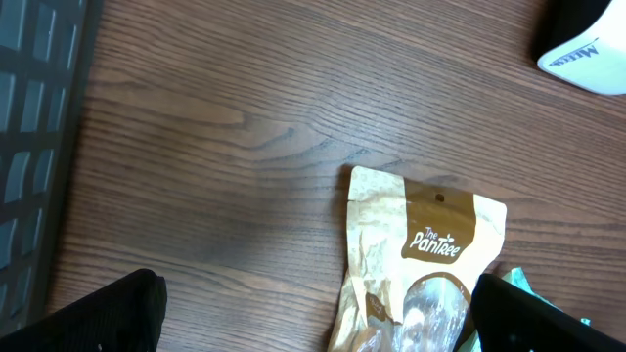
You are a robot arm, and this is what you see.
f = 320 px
Query: After a vertical flip of this frame, where would the tan Pantree pouch @ column 426, row 229 appear: left or right?
(A) right
(B) left
Result: A
Query: If this photo were flipped horizontally, which side would the grey basket @ column 49, row 27 be on, right or left?
(A) right
(B) left
Result: A
Query: Swinging the camera left or right would put the grey basket @ column 49, row 27 closer to the centre of view. Which is it?
(A) right
(B) left
Result: B
